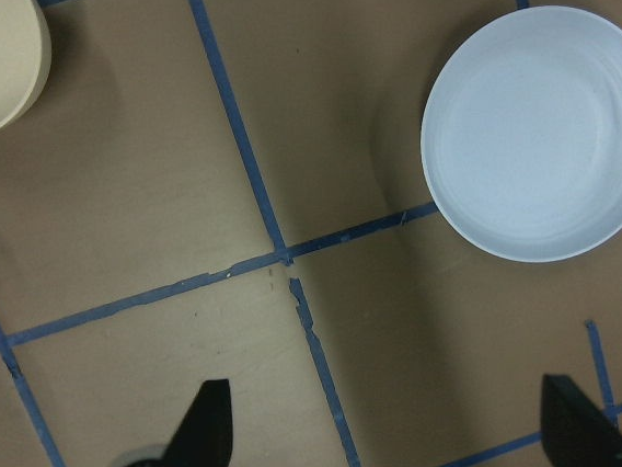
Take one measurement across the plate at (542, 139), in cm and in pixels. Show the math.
True size ≈ 20.3 cm
Opposite edges: (543, 7), (543, 261)
Size in pixels = 261 - 7 = 254 px
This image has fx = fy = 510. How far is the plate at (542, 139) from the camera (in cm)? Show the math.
Distance from the camera = focal length · true size / size in pixels = 510 · 20.3 / 254 = 40.8 cm
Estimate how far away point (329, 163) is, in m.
0.422
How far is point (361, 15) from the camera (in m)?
0.405
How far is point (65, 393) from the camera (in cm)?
43.5
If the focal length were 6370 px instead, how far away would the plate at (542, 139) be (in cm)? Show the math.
Distance from the camera = focal length · true size / size in pixels = 6370 · 20.3 / 254 = 509.1 cm
